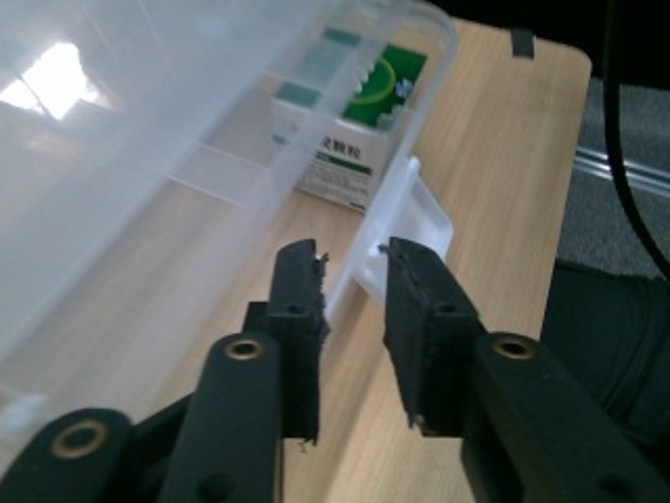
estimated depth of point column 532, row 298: 29 centimeters
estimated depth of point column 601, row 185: 115 centimeters
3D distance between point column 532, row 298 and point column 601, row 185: 103 centimeters
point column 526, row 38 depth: 46 centimeters
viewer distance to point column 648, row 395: 37 centimeters
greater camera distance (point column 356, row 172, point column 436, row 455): Point column 356, row 172
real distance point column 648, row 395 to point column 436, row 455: 23 centimeters
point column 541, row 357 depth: 7 centimeters
